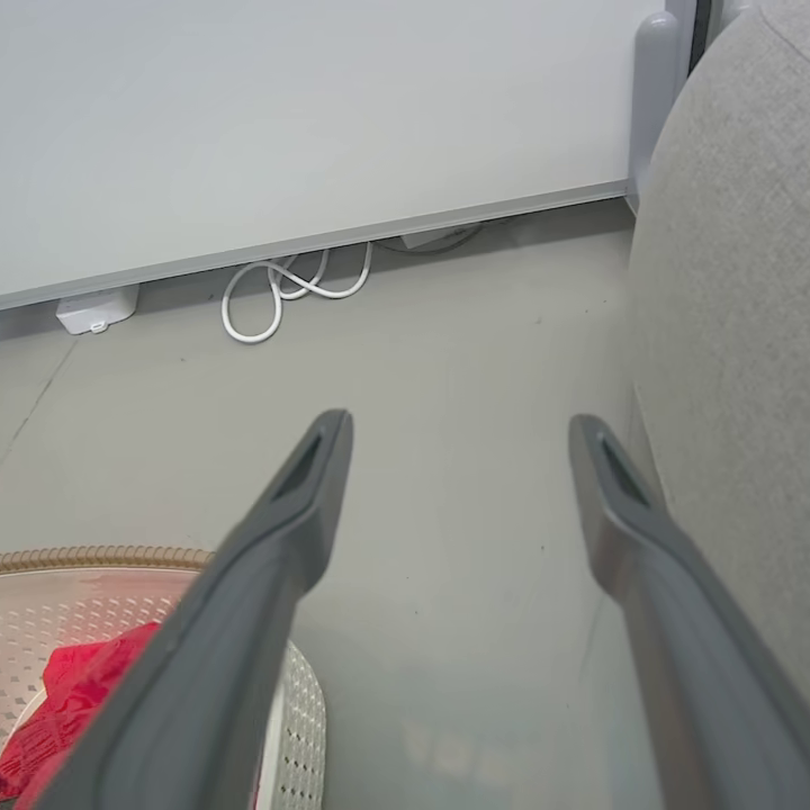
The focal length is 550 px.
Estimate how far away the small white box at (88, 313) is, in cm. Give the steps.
Actual size ≈ 10.1 cm
Endpoints: (58, 320), (137, 304)
Size in the image = √((137 - 58)² + (320 - 304)²) = 81 px
Distance = focal length · actual size / size in the image = 550 · 10.1 / 81 = 68.6 cm
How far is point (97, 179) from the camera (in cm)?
57.1
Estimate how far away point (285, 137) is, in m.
0.556
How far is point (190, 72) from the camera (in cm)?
50.2
